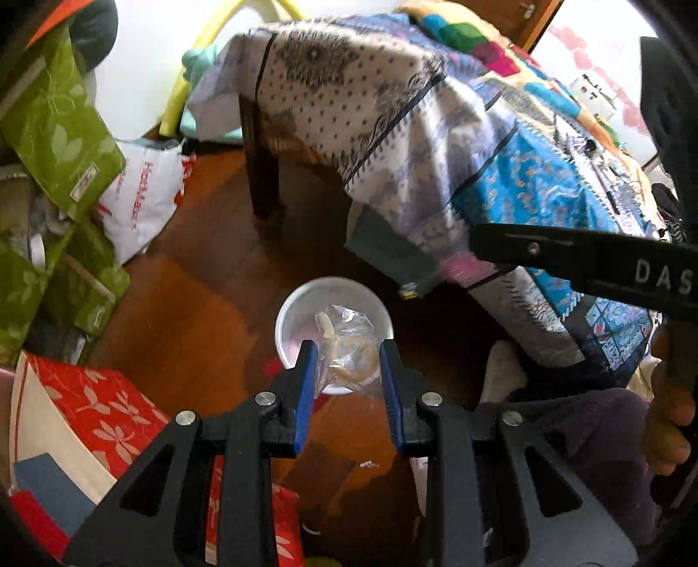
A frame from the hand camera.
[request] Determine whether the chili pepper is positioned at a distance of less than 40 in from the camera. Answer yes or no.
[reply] The camera can't see the chili pepper from here.
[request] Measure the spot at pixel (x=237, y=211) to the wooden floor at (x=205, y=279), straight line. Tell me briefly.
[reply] roughly 8.0 in
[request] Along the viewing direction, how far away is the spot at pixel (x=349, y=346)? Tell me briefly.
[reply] Close to 4.6 in.
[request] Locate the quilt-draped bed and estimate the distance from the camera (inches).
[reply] (x=393, y=131), 9.5 in
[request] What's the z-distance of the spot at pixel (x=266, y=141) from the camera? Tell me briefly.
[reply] Approximately 14.5 in.
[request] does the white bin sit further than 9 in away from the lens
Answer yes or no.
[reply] Yes.
